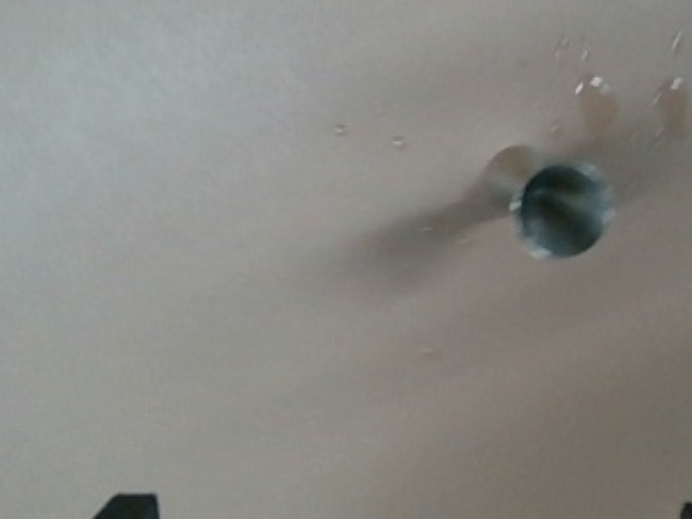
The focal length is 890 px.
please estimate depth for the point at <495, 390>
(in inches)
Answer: around 22.1 in
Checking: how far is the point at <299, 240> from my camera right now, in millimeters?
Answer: around 542 mm
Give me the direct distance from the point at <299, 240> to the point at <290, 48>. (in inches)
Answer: around 4.5 in
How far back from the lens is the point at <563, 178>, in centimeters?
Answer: around 42.4 cm
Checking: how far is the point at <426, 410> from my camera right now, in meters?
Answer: around 0.564 m
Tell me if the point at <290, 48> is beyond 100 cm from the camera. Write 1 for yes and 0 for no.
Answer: 0
